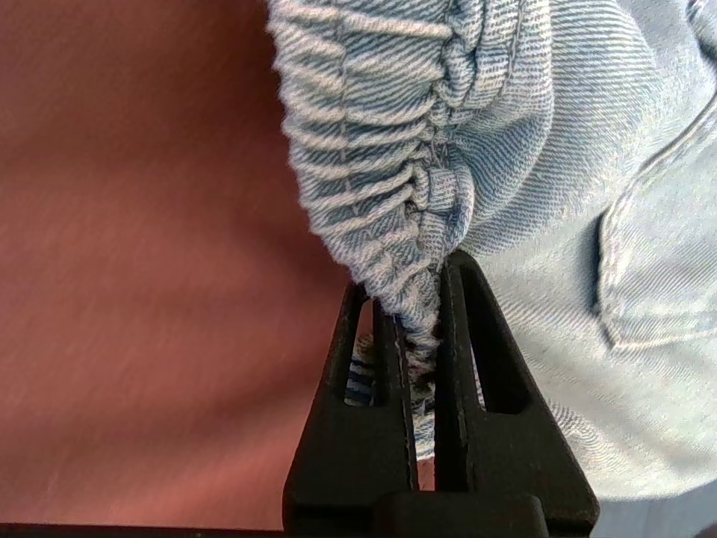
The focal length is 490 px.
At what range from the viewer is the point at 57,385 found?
12.5cm

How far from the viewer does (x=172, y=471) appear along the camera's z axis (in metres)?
0.143

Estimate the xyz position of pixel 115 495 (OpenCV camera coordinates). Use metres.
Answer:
(-0.069, 0.064, 0.138)

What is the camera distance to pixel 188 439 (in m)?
0.142

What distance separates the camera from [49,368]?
0.123 m

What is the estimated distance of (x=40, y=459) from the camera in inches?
5.03

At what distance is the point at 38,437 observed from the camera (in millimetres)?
126

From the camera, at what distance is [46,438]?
12.7cm

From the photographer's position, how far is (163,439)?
0.457 ft

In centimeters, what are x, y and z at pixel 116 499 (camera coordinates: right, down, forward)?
(-6.9, 6.6, 13.8)

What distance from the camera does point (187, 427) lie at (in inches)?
5.56
